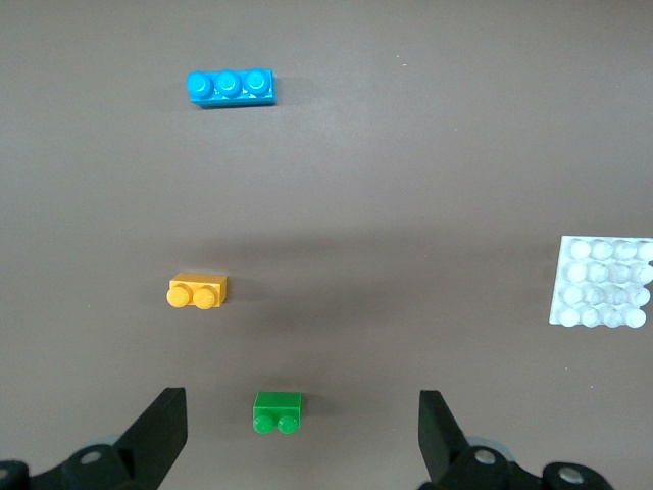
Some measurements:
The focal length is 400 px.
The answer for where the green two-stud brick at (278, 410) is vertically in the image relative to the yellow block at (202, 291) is down.
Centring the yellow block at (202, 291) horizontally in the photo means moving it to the right.
